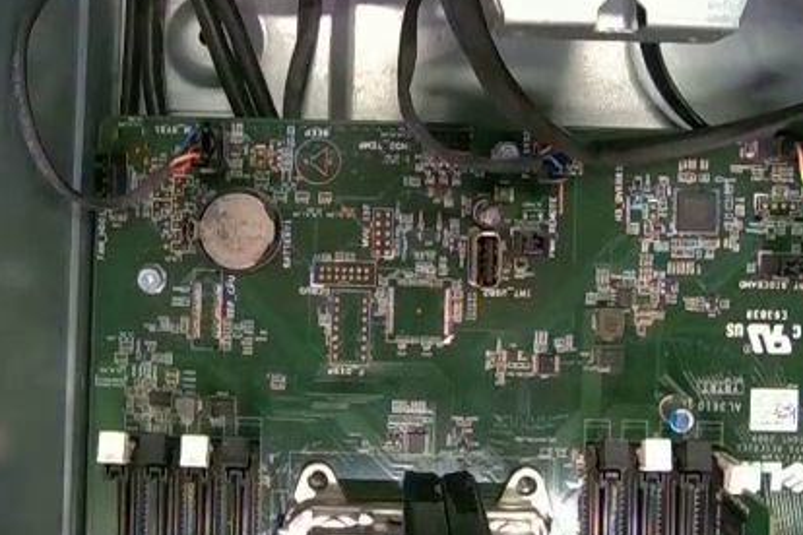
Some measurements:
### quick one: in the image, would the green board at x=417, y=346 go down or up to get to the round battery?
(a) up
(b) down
(a)

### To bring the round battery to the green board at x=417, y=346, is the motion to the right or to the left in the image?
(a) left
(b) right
(b)

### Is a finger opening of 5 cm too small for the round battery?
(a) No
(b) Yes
(a)

